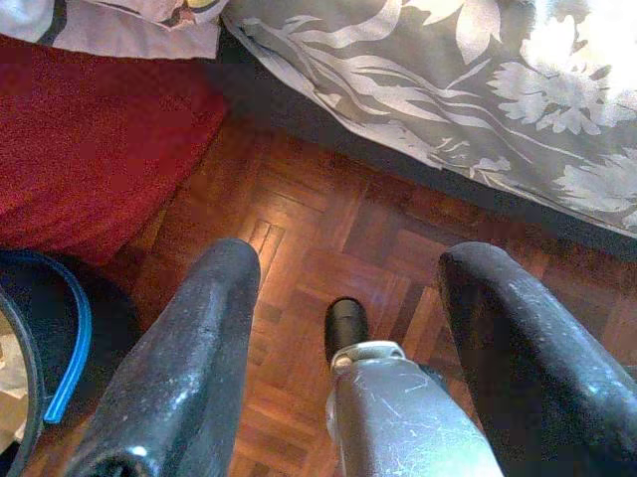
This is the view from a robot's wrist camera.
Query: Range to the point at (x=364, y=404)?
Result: It's about 0.200 m away.
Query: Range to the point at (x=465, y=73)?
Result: It's about 0.268 m away.
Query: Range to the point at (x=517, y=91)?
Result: It's about 0.266 m away.
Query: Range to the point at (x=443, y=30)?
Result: It's about 0.245 m away.
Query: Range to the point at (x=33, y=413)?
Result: It's about 0.368 m away.
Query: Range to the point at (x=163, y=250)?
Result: It's about 0.649 m away.
